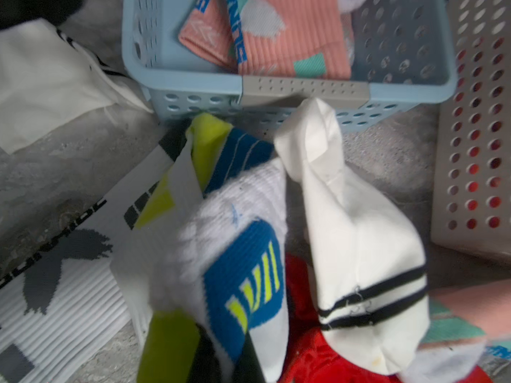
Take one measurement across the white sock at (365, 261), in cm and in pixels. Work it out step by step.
True size ≈ 15.3 cm
Endpoints: (324, 102), (394, 372)
Size in pixels = √((394 - 324)² + (372 - 102)²) = 279 px
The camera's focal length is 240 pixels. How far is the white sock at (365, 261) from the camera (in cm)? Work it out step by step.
Depth = focal length × true size / size in pixels = 240 × 15.3 / 279 = 13.2 cm
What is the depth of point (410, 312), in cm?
13.8
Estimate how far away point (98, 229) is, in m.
0.189
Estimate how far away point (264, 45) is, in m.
0.182
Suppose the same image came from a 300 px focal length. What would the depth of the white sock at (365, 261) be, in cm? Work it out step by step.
Depth = focal length × true size / size in pixels = 300 × 15.3 / 279 = 16.5 cm
